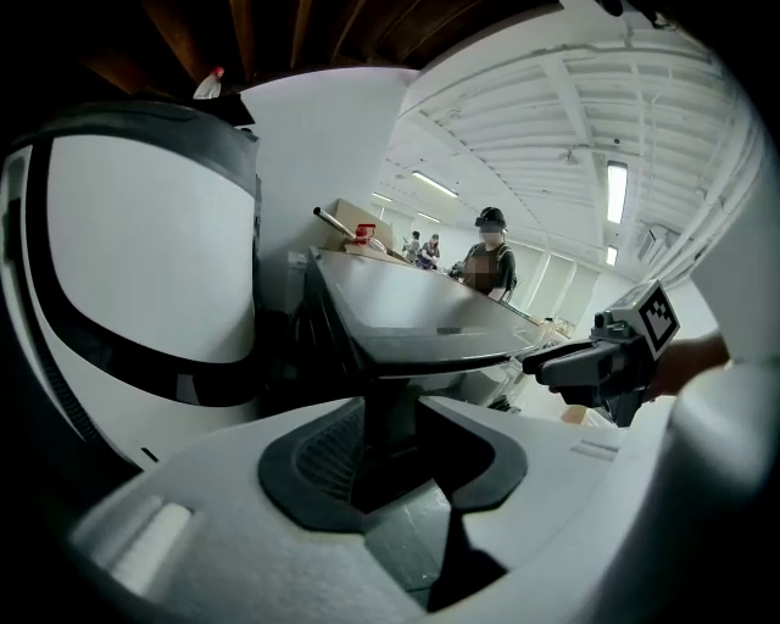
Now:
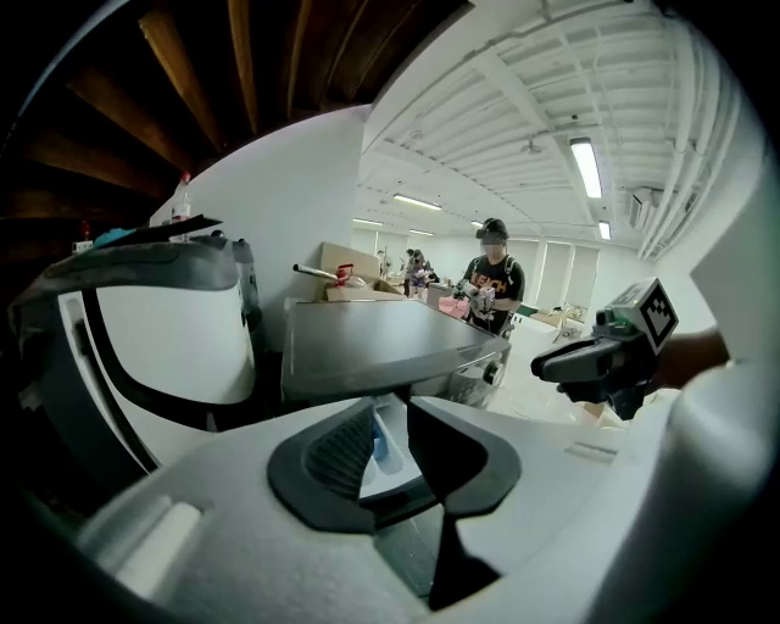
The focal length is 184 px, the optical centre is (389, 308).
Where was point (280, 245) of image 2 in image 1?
[293, 192]
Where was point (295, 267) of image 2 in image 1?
[316, 211]
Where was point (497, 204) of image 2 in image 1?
[514, 204]
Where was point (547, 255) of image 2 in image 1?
[548, 266]
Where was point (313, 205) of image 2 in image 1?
[337, 157]
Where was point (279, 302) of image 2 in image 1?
[282, 255]
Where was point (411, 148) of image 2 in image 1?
[444, 126]
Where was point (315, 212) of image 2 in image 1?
[337, 165]
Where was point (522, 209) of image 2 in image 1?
[536, 215]
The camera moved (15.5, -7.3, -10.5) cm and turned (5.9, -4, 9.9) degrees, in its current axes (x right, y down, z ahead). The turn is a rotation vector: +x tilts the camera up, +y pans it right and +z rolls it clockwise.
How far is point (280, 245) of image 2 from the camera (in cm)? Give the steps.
Match in image 1: (293, 192)
Lens distortion: too large to triangulate
Depth ≈ 139.1 cm
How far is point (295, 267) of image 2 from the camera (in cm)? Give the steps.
Match in image 1: (316, 211)
Lens distortion: too large to triangulate
Depth ≈ 84.4 cm
